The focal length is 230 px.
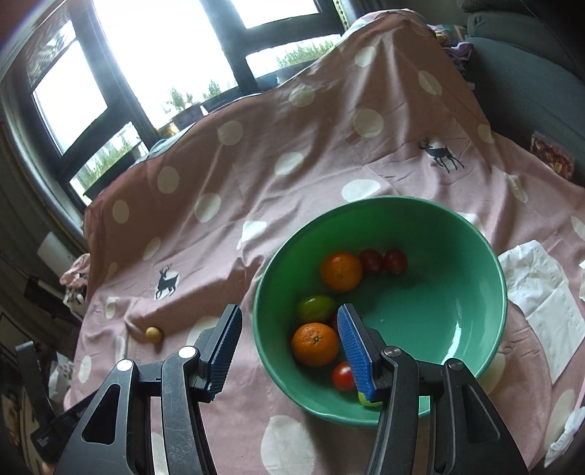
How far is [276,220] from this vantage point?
0.358m

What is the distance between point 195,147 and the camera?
0.482m

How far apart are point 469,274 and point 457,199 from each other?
0.180 meters

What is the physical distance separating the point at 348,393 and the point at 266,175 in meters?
0.420

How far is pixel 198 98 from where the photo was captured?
0.951m

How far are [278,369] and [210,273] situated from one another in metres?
0.223

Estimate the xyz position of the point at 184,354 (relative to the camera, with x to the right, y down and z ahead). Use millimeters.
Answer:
(-41, 39, 72)

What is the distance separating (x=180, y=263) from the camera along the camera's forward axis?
40.3 centimetres

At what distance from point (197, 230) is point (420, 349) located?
1.446 feet

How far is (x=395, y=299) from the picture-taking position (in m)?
0.214

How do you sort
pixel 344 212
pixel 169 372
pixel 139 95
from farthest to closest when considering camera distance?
1. pixel 139 95
2. pixel 344 212
3. pixel 169 372

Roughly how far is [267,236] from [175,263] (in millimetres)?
215

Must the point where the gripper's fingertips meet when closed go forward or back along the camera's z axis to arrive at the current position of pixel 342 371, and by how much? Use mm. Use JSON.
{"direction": "forward", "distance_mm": 38}

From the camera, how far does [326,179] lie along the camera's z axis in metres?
0.407

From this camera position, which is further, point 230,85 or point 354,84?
point 230,85

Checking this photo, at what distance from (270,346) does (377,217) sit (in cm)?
16.2

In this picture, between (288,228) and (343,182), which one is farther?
(343,182)

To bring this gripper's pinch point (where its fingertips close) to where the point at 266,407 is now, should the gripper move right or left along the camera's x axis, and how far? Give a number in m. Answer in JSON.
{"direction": "left", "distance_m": 0.025}

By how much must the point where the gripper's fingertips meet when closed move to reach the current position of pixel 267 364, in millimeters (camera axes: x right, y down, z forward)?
(-18, 41, 11)

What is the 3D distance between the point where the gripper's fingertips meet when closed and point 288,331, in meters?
0.087

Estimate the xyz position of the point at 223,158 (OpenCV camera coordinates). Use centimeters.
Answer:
(-15.9, -21.5, 47.6)

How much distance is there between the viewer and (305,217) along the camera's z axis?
0.357 metres

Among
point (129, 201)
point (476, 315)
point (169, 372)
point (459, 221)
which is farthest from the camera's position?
point (129, 201)

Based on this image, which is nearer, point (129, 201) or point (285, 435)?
point (285, 435)

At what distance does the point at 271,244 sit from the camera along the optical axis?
12.35 inches

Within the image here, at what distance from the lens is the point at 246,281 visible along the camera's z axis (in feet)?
0.928

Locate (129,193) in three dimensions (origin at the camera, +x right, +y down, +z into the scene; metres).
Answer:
(-0.450, -0.160, 0.493)
